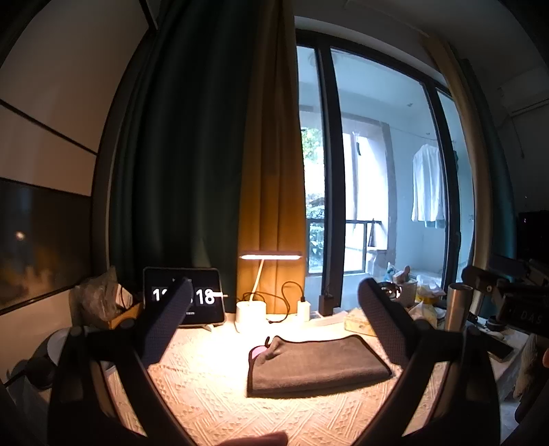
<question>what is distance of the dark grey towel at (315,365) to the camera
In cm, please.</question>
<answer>38.4 cm</answer>
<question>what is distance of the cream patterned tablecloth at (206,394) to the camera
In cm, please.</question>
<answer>27.6 cm</answer>
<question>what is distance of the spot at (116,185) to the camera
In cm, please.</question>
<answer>53.5 cm</answer>
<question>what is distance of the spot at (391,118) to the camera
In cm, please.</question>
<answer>154.8 cm</answer>
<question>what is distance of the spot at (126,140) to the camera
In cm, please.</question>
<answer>53.8 cm</answer>
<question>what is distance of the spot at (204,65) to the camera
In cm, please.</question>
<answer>59.1 cm</answer>
